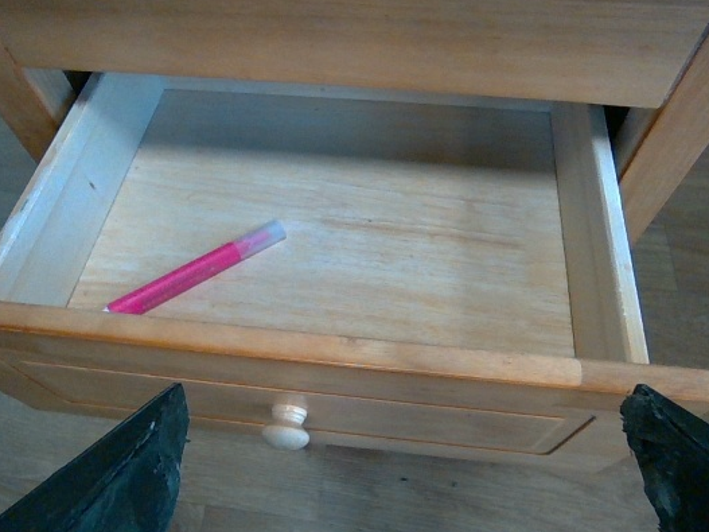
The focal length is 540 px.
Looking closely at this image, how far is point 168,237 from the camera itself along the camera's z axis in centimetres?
37.8

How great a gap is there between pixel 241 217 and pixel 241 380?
171 mm

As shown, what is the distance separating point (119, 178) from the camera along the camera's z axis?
0.398 meters

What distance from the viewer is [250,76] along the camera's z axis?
30.2 centimetres

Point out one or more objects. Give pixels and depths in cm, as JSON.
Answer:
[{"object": "slim pink marker", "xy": [198, 267], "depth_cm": 35.3}, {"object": "open honey-coloured drawer", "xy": [326, 352], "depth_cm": 21.4}]

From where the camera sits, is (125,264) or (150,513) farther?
(125,264)

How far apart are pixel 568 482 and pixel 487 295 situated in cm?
32.5

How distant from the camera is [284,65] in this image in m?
0.292

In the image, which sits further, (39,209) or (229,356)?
(39,209)

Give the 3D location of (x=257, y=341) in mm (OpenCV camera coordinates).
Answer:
(-39, 31, 217)

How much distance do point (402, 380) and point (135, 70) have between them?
9.32 inches

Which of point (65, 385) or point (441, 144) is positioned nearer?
point (65, 385)

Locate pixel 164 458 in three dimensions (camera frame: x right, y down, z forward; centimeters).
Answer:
(-3.1, 3.2, 8.8)

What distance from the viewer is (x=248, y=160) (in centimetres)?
41.5

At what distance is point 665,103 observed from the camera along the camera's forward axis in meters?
0.284

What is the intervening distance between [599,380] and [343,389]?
105 millimetres

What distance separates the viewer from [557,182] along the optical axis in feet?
1.290

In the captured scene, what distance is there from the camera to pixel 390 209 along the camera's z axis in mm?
389
